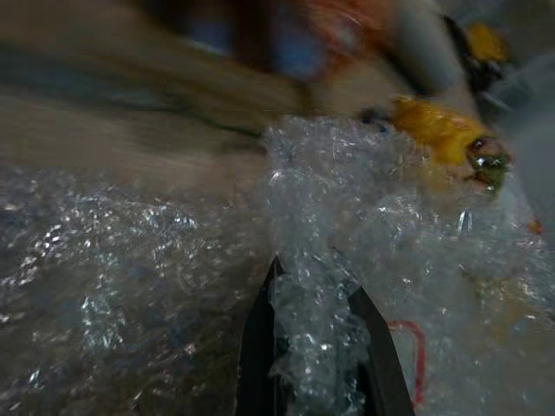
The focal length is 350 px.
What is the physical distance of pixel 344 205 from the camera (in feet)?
0.354

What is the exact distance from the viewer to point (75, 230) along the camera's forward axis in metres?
0.088

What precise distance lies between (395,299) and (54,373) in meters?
0.094

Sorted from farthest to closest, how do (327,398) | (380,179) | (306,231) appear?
(380,179)
(306,231)
(327,398)

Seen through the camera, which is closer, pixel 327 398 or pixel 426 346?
pixel 327 398

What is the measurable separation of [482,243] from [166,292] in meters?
0.112

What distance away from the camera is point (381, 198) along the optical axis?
0.394ft

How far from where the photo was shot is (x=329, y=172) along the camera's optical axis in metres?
0.115

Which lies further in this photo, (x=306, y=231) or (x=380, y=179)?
(x=380, y=179)

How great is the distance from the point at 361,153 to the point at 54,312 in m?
0.100

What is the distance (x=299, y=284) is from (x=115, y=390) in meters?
0.050

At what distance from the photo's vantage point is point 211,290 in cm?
9.5

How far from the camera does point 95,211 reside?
0.314 ft

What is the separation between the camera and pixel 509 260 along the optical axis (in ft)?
0.429

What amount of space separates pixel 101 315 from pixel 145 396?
2.1 centimetres

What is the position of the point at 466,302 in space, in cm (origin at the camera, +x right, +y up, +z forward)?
(6.5, -3.4, 12.1)

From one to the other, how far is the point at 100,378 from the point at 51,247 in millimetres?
33

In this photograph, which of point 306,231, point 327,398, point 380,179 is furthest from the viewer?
point 380,179

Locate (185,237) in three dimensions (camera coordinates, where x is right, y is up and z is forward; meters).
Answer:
(-0.026, -0.009, 0.100)

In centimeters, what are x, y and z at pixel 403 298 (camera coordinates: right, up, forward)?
(4.0, -3.0, 11.1)

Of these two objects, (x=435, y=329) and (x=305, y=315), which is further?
(x=435, y=329)

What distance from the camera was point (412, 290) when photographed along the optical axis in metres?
0.113

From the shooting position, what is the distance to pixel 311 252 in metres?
0.081
